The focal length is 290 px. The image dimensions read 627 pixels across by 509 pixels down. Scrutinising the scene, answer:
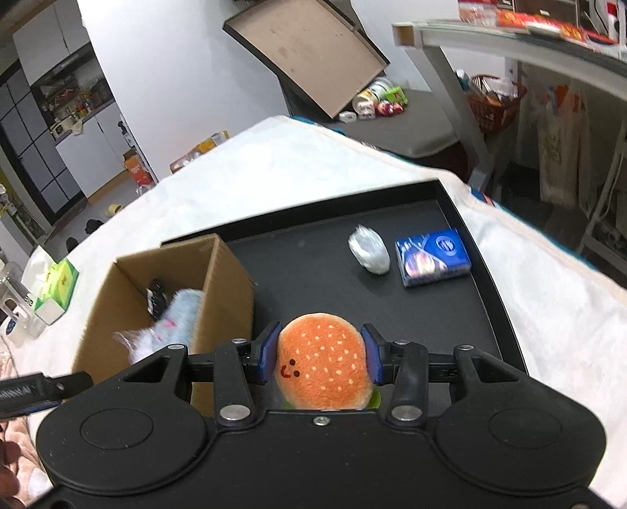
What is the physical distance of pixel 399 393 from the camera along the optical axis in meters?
0.065

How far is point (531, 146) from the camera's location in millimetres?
613

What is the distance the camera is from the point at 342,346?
11.5 centimetres

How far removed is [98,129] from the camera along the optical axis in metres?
1.826

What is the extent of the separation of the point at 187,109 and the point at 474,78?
1400 mm

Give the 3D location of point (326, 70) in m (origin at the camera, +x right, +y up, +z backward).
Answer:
(0.012, 0.521, -0.696)

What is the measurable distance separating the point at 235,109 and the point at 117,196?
1.343 m

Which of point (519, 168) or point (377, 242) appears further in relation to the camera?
point (519, 168)

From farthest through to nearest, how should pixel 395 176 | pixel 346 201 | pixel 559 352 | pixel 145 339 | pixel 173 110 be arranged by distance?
1. pixel 173 110
2. pixel 395 176
3. pixel 346 201
4. pixel 145 339
5. pixel 559 352

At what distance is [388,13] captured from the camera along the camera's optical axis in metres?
0.696

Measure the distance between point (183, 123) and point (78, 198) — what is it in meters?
2.112

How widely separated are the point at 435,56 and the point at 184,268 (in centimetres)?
44.4

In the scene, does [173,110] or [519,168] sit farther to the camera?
[173,110]

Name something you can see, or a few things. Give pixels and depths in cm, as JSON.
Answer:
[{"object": "crumpled white wad", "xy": [369, 250], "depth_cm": 28.6}, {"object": "hamburger plush", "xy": [323, 370], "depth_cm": 10.9}, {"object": "blue printed packet", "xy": [433, 256], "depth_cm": 28.1}]

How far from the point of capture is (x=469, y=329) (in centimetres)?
24.4

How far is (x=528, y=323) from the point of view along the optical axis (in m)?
0.225

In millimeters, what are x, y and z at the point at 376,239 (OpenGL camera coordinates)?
(54, 18, -288)

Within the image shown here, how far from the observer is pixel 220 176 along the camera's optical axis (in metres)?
0.587
